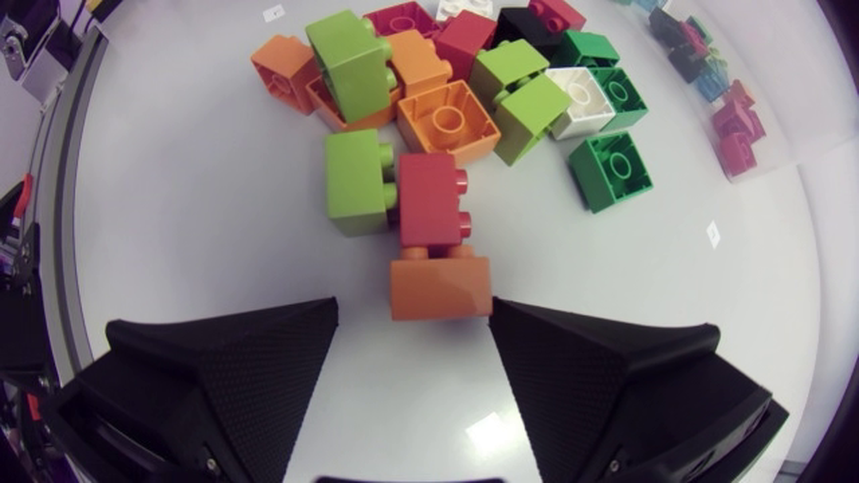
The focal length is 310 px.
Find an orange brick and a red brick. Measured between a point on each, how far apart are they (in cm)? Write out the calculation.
Orange brick: pixel (442, 285), depth ≈ 9.3 cm
Red brick: pixel (430, 200), depth ≈ 9.9 cm
Difference across the image ≈ 2.7 cm
Depth difference = 9.9 − 9.3 = 0.6 cm
Straight-line distance = √(difference across the image² + depth difference²) = √(2.7² + 0.6²) = 2.8 cm
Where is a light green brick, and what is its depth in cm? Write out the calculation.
Location: (356, 181)
Opposite edges: (327, 183), (383, 181)
Size in pixels = √((383 − 327)² + (183 − 181)²) = 56 px
True size ≈ 1.9 cm
Distance from the camera = focal length × true size ÷ size in pixels = 310 × 1.9 ÷ 56 = 10.5 cm
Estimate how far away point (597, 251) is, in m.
0.13
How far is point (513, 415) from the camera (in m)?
0.11
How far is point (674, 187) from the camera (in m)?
0.14
